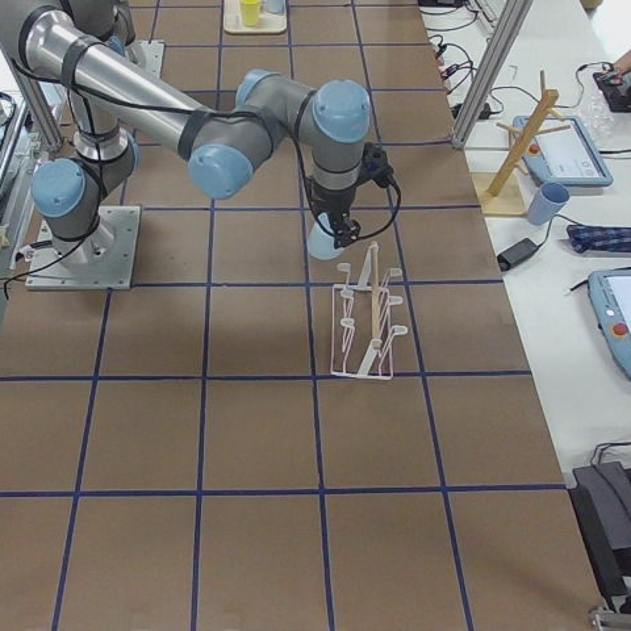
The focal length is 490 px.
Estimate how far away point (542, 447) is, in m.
0.981
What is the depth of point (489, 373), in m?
1.058
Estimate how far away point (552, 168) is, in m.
1.423
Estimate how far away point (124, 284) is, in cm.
117.9
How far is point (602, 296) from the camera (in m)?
1.205
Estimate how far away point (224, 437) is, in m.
0.999
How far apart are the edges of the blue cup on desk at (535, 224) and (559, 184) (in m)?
0.119
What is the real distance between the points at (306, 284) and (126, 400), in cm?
49.6
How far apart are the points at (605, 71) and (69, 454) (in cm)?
207.8
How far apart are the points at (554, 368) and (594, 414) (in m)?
0.126
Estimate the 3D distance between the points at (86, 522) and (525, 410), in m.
0.913
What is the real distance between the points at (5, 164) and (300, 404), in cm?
200.3
